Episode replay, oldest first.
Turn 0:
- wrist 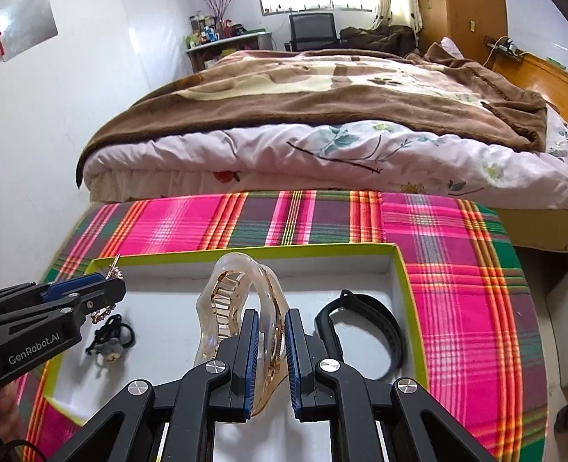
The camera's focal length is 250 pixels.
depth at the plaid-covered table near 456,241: 0.205 metres
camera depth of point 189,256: 0.192 metres
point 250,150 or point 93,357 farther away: point 250,150
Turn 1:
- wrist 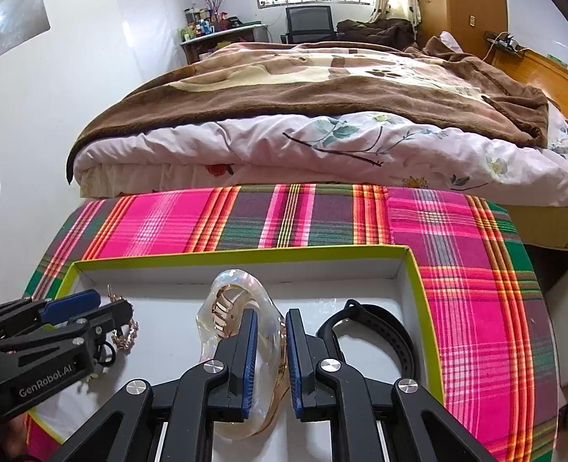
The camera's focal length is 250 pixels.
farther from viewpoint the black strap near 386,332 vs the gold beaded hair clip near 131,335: the gold beaded hair clip
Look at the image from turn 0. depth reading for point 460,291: 0.169 metres
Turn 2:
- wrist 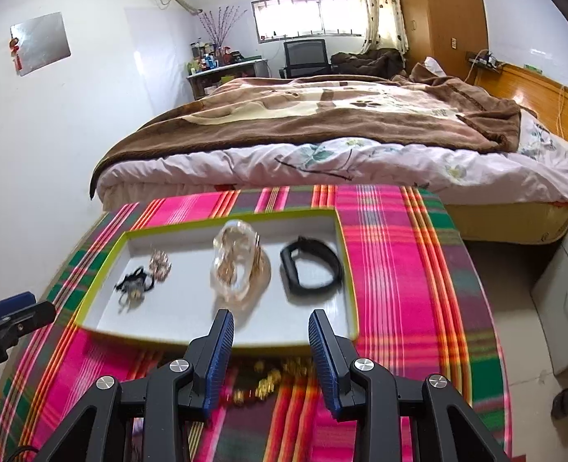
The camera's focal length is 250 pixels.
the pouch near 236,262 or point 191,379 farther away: the pouch near 236,262
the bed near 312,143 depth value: 0.656 metres
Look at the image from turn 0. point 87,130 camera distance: 1.084 metres
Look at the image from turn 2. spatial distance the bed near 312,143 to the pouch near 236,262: 0.520 metres
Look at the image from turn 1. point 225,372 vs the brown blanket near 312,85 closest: point 225,372
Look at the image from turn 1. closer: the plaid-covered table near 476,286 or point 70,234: the plaid-covered table near 476,286
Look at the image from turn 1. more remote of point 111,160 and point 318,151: point 111,160
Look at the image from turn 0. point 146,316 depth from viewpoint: 0.186 metres
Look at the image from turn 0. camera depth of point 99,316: 0.161 metres
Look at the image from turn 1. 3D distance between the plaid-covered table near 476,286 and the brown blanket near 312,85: 0.638 metres
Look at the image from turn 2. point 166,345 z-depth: 0.175 metres
